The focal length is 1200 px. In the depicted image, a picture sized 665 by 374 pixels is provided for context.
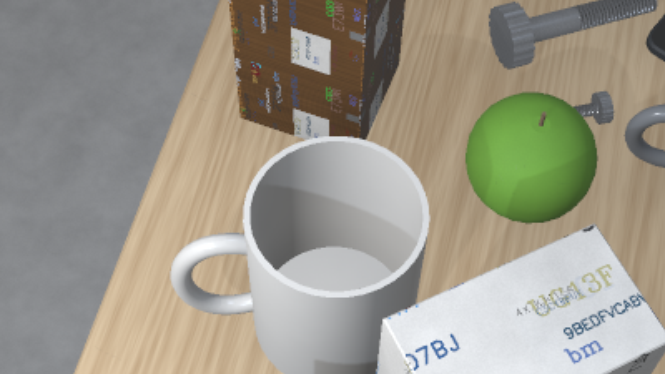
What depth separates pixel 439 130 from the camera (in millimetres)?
702

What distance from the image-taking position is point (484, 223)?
67.0 cm

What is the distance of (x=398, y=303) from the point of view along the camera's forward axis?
55.7 centimetres

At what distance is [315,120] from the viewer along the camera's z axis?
675mm

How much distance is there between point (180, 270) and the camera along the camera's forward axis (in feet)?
1.86

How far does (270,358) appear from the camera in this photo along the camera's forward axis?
2.046ft

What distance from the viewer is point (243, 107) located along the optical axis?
69.2cm

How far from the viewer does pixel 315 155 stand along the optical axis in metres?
0.57
